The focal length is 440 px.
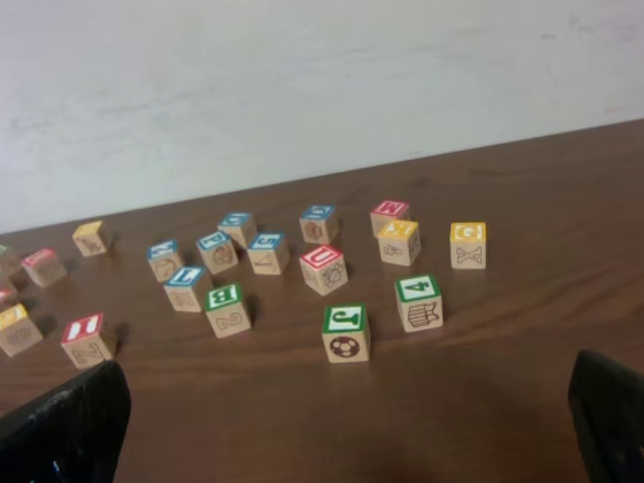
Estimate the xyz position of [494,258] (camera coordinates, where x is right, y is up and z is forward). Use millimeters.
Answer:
(156, -15, 387)

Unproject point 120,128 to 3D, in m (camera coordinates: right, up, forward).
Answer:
(-0.270, 0.152, 0.592)

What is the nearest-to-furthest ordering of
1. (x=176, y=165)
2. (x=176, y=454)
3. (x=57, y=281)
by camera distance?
(x=176, y=454) < (x=57, y=281) < (x=176, y=165)

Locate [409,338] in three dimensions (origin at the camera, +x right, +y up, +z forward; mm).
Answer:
(67, -74, 328)

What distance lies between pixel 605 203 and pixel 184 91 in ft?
1.672

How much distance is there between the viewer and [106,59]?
0.547m

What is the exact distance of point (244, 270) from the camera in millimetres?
453

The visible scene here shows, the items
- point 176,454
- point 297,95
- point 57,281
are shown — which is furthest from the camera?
point 297,95

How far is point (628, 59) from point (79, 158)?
0.749 metres

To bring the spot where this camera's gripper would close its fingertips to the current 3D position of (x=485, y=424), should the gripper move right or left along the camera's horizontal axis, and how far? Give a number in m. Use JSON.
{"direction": "right", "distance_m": 0.094}

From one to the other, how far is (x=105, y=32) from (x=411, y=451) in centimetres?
56.3

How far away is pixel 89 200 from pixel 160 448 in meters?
0.468

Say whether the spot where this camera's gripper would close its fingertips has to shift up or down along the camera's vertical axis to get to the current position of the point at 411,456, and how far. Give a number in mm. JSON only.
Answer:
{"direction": "down", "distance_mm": 91}

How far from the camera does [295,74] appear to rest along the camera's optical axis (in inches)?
21.87

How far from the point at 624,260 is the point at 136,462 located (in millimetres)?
400

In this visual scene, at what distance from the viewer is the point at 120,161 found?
2.022 ft

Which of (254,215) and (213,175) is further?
(213,175)

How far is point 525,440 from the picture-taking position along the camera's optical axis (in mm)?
243

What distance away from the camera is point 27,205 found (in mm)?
653

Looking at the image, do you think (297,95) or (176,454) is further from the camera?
(297,95)

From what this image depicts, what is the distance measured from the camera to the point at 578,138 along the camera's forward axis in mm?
563

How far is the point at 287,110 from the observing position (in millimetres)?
580

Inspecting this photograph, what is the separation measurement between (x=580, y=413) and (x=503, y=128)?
0.575 m

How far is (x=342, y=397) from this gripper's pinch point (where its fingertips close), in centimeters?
21.3

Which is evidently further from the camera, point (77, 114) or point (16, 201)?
point (16, 201)

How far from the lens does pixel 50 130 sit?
1.948ft

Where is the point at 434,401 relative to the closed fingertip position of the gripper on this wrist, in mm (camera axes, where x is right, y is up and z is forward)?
(68, -69, 182)
